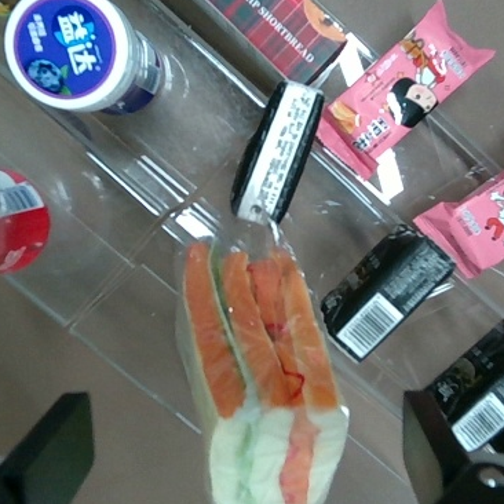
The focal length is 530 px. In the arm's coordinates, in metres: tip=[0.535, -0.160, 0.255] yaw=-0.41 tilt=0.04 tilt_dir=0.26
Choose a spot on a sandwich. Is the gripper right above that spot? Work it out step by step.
Sandwich: at (260, 387)
Where the gripper would land: (254, 371)
Error right in the image ≈ 0.002 m
Error up in the image ≈ -0.004 m
Image right, in the arm's axes = (cos(yaw), sin(yaw)) = (cos(-0.41), sin(-0.41)) = (0.917, -0.399)
Image up, in the arm's axes = (-sin(yaw), cos(yaw)) = (0.399, 0.917)
Move = error right × image right + error up × image up = 0.002 × (0.917, -0.399) + (-0.004) × (0.399, 0.917) = (0.000, -0.004) m
New position = tip + move = (0.535, -0.160) + (0.000, -0.004) = (0.535, -0.164) m
Length of the move = √(0.000² + (-0.004)²) = 0.004 m
Lined up (within 0.02 m)? 0.004 < 0.02, so yes
